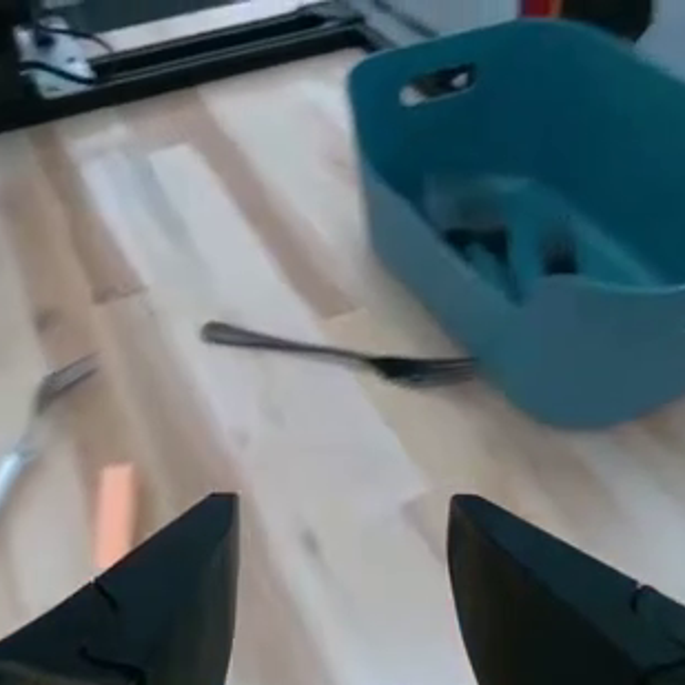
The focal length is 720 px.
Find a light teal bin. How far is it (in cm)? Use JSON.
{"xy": [581, 147], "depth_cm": 50.8}
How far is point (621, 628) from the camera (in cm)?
6.6
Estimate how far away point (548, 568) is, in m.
0.079
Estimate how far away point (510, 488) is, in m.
0.384
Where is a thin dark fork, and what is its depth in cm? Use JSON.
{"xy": [417, 373], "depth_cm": 44.0}
